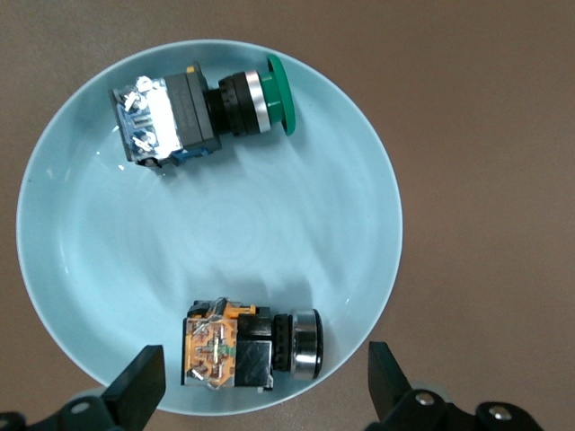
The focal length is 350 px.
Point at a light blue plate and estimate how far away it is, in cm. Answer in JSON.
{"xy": [270, 233], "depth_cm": 19.1}
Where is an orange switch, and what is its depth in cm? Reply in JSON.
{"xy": [242, 346], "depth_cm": 16.6}
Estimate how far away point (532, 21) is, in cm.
20.3
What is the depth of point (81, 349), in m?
0.167
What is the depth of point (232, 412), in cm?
17.6
